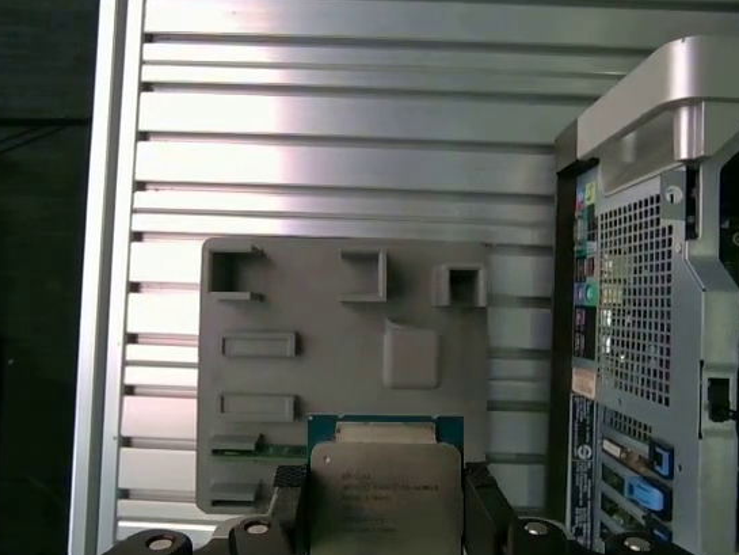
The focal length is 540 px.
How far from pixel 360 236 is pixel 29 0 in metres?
1.368

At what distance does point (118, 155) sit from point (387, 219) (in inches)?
8.71

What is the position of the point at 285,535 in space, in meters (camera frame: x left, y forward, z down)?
(0.017, 0.107, 0.052)

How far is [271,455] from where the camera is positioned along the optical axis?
398 mm

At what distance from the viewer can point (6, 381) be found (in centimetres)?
123.4

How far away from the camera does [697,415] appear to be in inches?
9.73

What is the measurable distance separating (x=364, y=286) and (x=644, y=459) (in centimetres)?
21.2

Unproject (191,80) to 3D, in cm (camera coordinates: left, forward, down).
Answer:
(14.2, 42.3, -15.7)

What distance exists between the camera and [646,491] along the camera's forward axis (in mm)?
278

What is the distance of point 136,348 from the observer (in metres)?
0.413

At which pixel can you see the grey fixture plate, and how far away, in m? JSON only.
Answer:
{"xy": [330, 353], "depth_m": 0.406}

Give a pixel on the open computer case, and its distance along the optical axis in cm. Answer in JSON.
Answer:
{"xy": [654, 285], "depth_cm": 29.1}

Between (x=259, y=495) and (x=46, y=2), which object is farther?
(x=46, y=2)

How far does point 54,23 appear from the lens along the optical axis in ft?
4.208

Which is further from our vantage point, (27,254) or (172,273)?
(27,254)

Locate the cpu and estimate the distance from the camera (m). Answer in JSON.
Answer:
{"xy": [383, 506], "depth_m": 0.150}

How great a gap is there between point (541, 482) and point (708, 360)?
206 millimetres

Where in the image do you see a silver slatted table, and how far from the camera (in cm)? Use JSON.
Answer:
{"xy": [330, 122], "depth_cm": 42.2}

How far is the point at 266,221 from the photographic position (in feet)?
1.372

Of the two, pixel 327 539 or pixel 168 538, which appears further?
pixel 327 539

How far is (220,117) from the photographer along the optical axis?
1.381 feet
